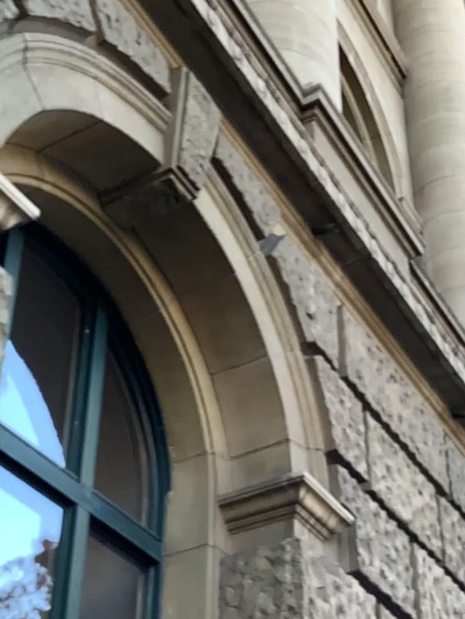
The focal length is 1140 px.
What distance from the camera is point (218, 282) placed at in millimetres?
4811

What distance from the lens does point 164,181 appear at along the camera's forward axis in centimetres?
461

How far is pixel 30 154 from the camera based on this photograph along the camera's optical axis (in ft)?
13.9

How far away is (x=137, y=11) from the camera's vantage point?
15.0 feet

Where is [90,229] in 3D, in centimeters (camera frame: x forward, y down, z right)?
(458, -31, -56)

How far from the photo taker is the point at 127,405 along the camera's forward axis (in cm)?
468

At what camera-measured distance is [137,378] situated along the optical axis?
4825 mm

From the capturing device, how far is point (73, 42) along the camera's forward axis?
163 inches

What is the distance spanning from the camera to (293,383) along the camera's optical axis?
4.89m

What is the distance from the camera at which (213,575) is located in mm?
4369
